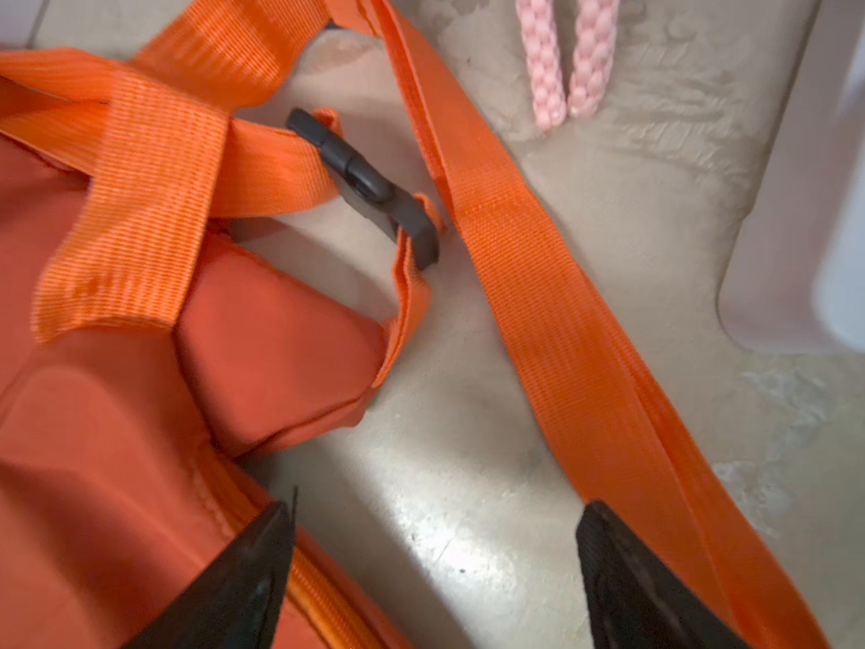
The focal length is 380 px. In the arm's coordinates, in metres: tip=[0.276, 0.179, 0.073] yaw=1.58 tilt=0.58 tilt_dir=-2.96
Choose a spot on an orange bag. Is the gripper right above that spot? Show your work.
Orange bag: pixel (103, 500)
Where the gripper would land: (456, 459)
Error right in the image ≈ -0.110 m
Error up in the image ≈ -0.004 m
Image right, in the arm's axes = (cos(yaw), sin(yaw)) = (cos(1.58), sin(1.58)) = (-0.009, 1.000)
Image up, in the arm's axes = (-sin(yaw), cos(yaw)) = (-1.000, -0.009)
Move = error right · image right + error up · image up = -0.110 · (-0.009, 1.000) + (-0.004) · (-1.000, -0.009) = (0.005, -0.110) m
Goal = tip + move = (0.276, 0.179) + (0.005, -0.110) = (0.281, 0.069) m
Distance to move = √(0.005² + (-0.110)²) = 0.110 m
Lined up (within 0.02 m)? 0.110 ≥ 0.02, so no
